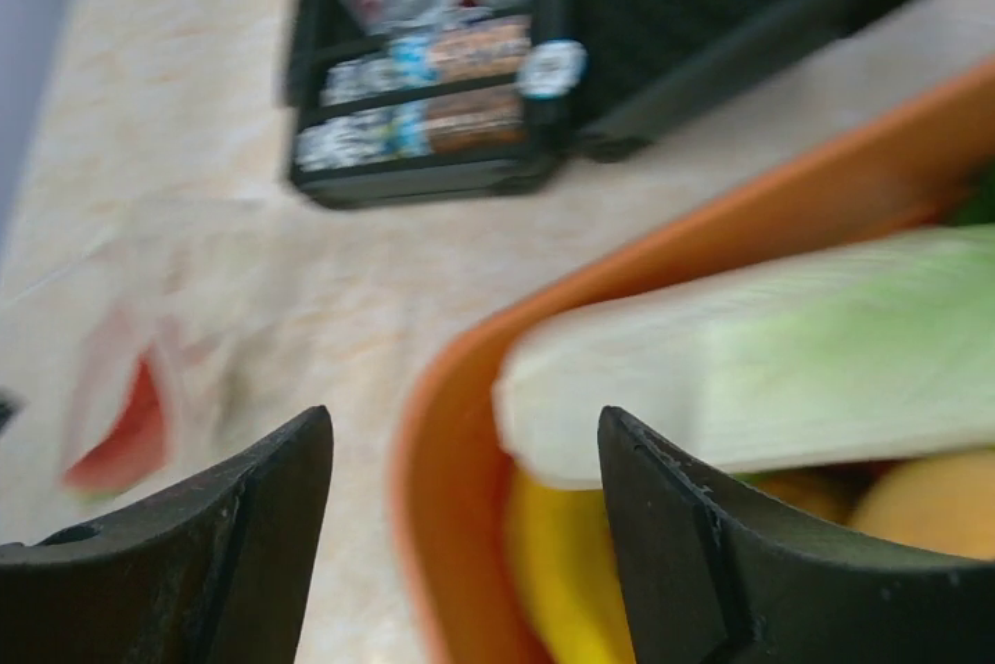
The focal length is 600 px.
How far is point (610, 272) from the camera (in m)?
0.230
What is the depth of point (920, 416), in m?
0.189
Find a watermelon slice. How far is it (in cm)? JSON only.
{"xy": [132, 452], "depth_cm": 44.5}
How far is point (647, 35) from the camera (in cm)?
34.1
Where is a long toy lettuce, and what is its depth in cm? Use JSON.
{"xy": [879, 348], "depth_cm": 19.0}
